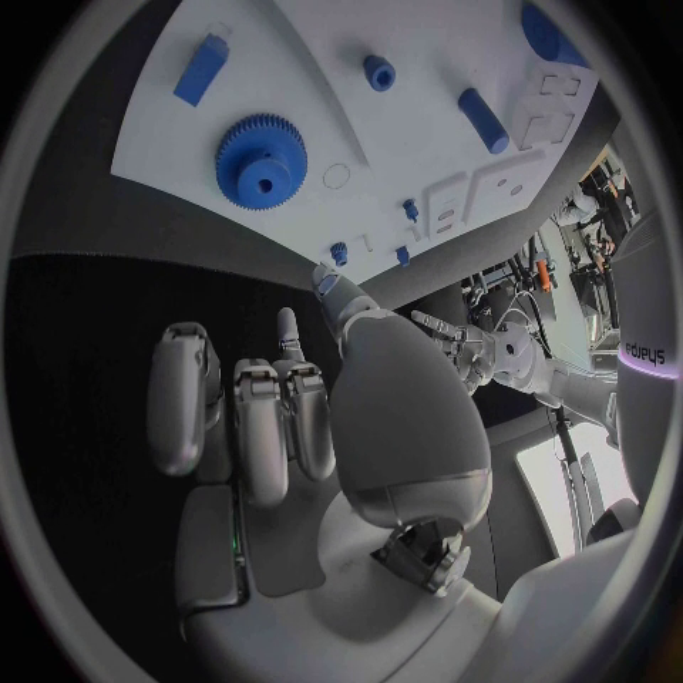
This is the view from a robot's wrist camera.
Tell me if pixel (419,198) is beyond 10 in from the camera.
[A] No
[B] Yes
[A] No
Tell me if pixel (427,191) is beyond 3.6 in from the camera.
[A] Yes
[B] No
[A] Yes
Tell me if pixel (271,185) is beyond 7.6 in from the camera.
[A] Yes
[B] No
[B] No
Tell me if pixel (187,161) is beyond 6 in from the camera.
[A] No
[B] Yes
[A] No
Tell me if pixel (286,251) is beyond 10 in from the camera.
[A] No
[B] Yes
[A] No
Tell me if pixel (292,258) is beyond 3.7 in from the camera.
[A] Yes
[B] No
[A] Yes
